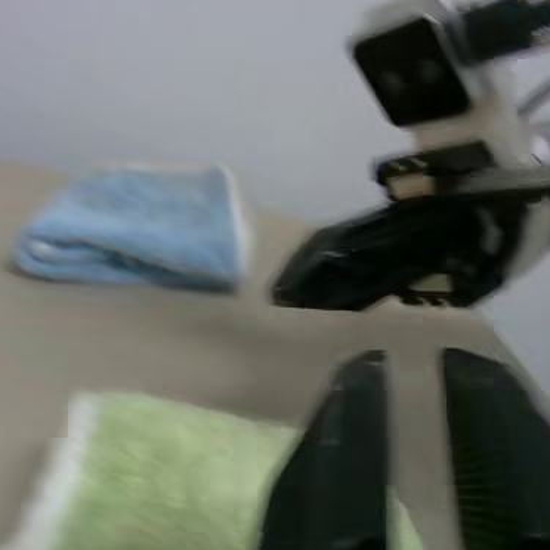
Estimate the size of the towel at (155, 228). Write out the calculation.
Actual size ≈ 13.5 cm
Edge pixels: (24, 228), (247, 228)
Size in pixels = 247 − 24 = 223 px
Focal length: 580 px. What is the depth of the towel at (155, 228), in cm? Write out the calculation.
Depth = focal length × actual size ÷ size in pixels = 580 × 13.5 ÷ 223 = 35.1 cm
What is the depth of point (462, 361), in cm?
8.8
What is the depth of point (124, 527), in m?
0.177
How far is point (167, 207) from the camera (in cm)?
39.0
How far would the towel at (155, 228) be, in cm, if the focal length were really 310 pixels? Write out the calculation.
Depth = focal length × actual size ÷ size in pixels = 310 × 13.5 ÷ 223 = 18.8 cm
